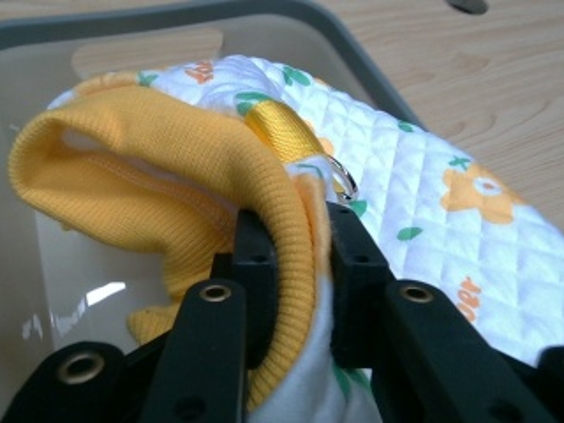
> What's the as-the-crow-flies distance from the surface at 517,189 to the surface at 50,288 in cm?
31.1 cm.
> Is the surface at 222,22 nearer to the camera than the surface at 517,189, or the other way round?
The surface at 222,22.
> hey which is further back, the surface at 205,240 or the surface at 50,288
The surface at 50,288.
